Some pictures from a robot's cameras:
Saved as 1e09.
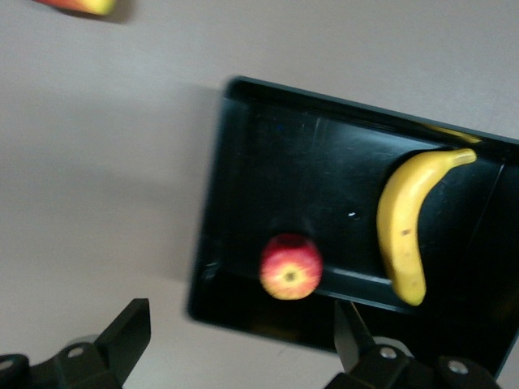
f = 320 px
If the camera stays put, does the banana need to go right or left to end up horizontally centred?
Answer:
Left.
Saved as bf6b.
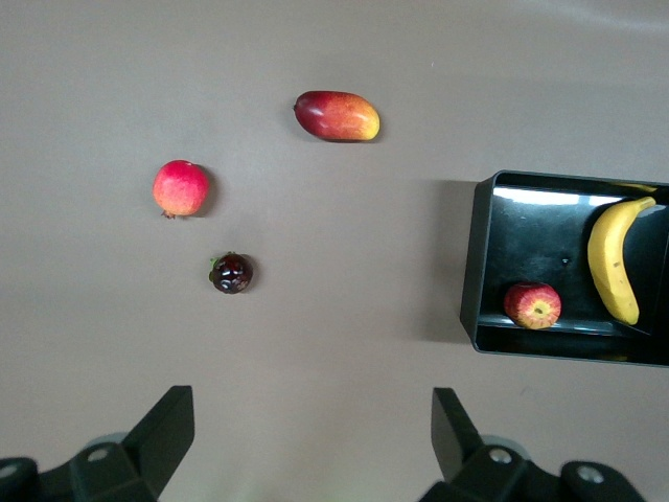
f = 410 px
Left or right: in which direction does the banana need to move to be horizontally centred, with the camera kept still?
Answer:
Left.
